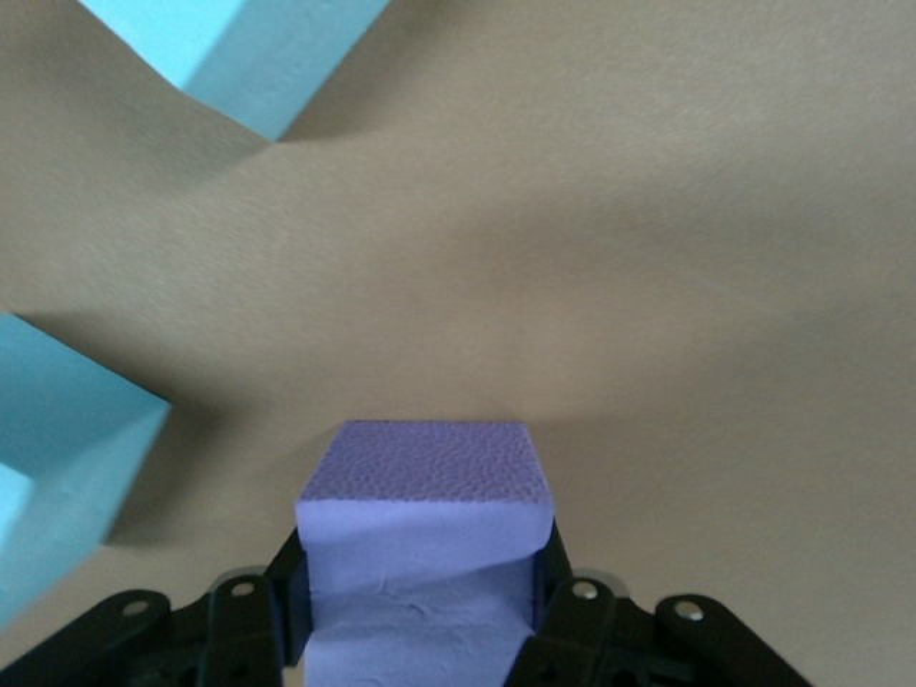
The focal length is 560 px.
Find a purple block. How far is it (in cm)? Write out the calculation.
Pixel: (424, 518)
Opposite edges: (308, 554), (533, 554)
Size in pixels = 533 - 308 = 225 px
Actual size ≈ 5.3 cm
Distance = focal length × actual size / size in pixels = 560 × 5.3 / 225 = 13.2 cm
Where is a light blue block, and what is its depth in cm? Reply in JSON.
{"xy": [252, 57], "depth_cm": 12.5}
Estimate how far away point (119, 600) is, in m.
0.10
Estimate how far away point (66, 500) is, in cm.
14.8
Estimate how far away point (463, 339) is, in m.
0.18
